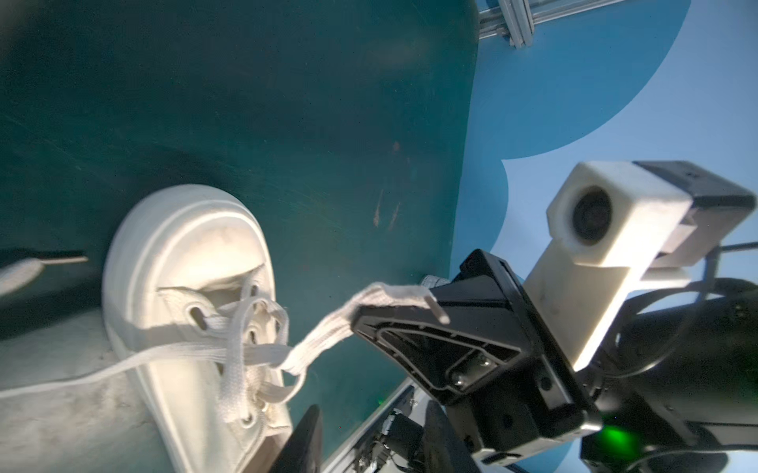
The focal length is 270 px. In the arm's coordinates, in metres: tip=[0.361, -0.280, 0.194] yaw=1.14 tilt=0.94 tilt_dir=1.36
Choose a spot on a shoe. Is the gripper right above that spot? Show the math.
Shoe: at (188, 260)
Where the gripper would land: (204, 302)
Gap right in the image ≈ -0.004 m
Gap up in the image ≈ 0.027 m
Image right, in the arm's axes = (cos(yaw), sin(yaw)) = (cos(1.14), sin(1.14)) = (0.418, 0.909)
Image up, in the arm's axes = (-sin(yaw), cos(yaw)) = (-0.909, 0.418)
Move = gap right × image right + gap up × image up = -0.004 × (0.418, 0.909) + 0.027 × (-0.909, 0.418) = (-0.026, 0.008) m
Goal = tip + move = (0.361, -0.280) + (-0.026, 0.008) = (0.335, -0.272) m
Distance to move = √((-0.026)² + 0.008²) = 0.027 m
Lined up (within 0.02 m)? 0.027 ≥ 0.02, so no
